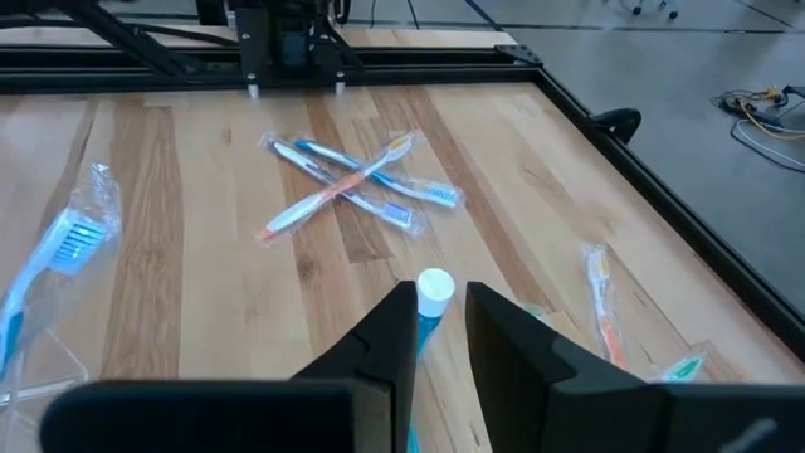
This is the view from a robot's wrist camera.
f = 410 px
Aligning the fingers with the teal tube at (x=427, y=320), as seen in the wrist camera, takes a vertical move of 0.08 m down.
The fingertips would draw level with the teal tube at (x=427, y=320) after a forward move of 0.12 m.
